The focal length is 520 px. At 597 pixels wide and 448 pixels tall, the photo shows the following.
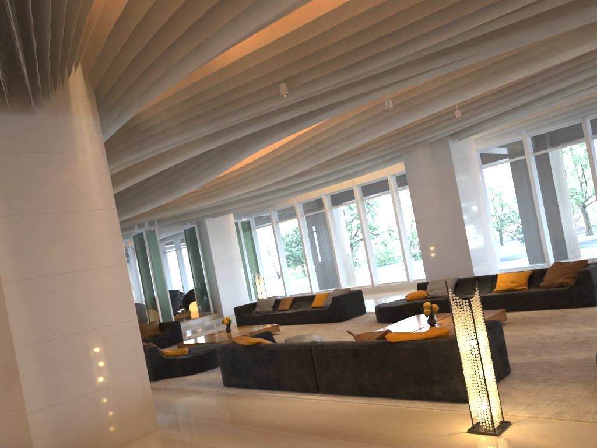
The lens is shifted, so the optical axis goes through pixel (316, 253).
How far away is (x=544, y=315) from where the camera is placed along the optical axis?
7.89m

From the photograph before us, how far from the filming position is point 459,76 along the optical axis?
7.61 m

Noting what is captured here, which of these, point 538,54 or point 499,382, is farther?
point 538,54

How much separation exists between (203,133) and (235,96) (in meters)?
1.02

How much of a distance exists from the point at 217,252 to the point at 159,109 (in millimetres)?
11648

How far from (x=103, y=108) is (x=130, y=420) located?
11.6ft

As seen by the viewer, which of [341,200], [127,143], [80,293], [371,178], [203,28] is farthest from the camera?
[341,200]

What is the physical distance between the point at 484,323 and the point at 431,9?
3073 millimetres

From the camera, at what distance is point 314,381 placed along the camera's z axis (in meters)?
5.90

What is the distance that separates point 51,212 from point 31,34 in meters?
1.79

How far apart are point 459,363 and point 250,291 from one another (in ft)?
51.1

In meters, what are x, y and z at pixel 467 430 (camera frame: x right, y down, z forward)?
(1.18, 1.38, 4.03)

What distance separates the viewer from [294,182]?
13.6 metres

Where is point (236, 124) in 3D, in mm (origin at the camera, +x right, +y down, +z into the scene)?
(-1172, -1907, 7627)

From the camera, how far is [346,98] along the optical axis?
673 cm

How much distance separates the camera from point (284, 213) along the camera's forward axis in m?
19.2

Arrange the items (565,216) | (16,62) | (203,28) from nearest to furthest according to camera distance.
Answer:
(203,28) → (16,62) → (565,216)

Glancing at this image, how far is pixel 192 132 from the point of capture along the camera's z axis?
23.3 feet

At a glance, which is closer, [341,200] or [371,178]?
[371,178]

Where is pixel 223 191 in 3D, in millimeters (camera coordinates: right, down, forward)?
(-2479, -1661, 13806)

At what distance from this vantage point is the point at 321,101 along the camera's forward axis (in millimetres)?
6904

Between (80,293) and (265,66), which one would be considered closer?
(80,293)

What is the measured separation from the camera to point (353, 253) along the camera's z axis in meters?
17.3
